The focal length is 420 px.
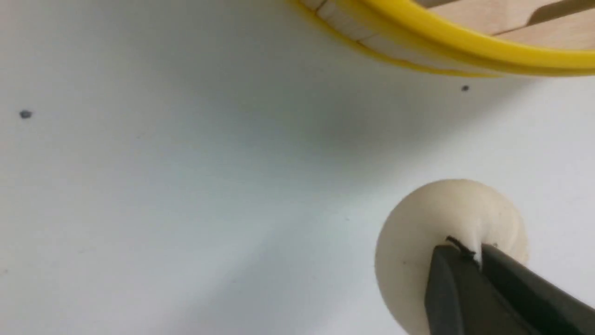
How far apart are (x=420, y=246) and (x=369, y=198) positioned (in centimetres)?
6.7

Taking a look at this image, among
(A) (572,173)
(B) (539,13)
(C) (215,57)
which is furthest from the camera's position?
(A) (572,173)

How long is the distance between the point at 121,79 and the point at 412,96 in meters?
0.117

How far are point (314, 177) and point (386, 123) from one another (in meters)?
0.038

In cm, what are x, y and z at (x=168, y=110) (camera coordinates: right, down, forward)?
(-5.3, -2.5, 16.9)

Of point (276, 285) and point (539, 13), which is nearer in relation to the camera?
point (539, 13)

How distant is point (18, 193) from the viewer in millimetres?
172

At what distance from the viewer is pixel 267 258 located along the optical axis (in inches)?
7.46

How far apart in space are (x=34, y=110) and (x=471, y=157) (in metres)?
0.181

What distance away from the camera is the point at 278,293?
0.638 feet

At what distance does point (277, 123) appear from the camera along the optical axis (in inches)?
6.85

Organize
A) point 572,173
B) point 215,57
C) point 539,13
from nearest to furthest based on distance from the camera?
1. point 539,13
2. point 215,57
3. point 572,173

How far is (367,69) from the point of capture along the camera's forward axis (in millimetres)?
172

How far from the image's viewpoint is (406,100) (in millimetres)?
176

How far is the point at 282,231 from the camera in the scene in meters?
0.187

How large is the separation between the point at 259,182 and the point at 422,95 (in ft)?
0.256

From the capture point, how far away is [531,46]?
0.109 m

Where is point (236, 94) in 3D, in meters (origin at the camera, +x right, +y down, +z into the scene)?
(-0.026, -0.032, 0.169)

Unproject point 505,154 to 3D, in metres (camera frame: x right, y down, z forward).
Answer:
(0.091, -0.008, 0.186)

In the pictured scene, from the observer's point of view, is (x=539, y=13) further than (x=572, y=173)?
No

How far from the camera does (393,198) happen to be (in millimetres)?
187

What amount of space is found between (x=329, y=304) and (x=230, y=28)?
0.425 ft

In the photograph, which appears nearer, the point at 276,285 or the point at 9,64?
the point at 9,64
